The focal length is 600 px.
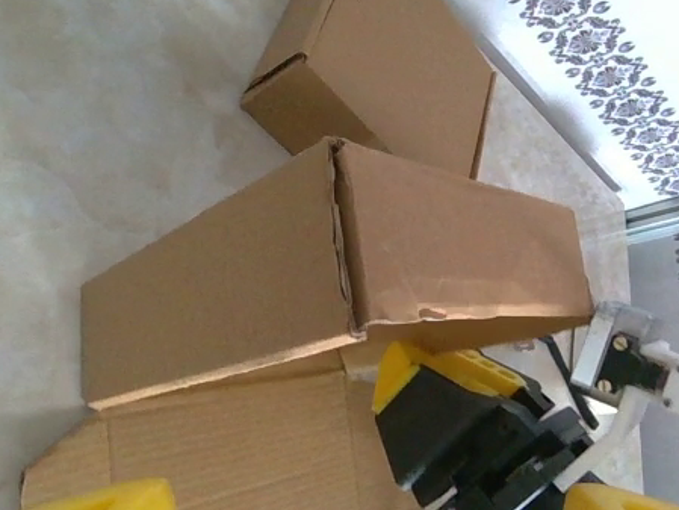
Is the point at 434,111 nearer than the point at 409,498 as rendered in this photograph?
No

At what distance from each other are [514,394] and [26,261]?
0.226 metres

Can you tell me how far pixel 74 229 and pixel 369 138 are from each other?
162 millimetres

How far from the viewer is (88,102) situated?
27.5 cm

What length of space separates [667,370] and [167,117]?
254 millimetres

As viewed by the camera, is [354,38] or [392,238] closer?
[392,238]

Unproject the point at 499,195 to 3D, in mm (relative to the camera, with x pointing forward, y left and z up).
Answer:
(204, -55, 20)

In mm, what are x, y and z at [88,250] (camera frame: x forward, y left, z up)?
(259, 107, 2)

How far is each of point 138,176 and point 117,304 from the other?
81 mm

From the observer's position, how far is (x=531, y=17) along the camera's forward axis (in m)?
0.568

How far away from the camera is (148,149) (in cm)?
29.1

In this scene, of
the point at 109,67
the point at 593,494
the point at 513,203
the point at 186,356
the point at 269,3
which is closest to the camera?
the point at 593,494

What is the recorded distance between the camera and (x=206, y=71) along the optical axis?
12.89 inches

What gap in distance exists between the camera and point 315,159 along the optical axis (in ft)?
0.503

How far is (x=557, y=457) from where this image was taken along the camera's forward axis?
0.236m

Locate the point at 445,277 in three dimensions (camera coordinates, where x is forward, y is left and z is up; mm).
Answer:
(167, -30, -6)

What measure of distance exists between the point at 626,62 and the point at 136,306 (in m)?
0.574

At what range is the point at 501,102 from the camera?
1.900 feet

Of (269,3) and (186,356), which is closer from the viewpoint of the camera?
(186,356)

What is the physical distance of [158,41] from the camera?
1.017 feet

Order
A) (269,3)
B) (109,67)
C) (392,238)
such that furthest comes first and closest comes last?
(269,3) > (109,67) > (392,238)

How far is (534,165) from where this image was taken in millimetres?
605

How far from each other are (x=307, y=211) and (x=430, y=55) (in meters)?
0.280
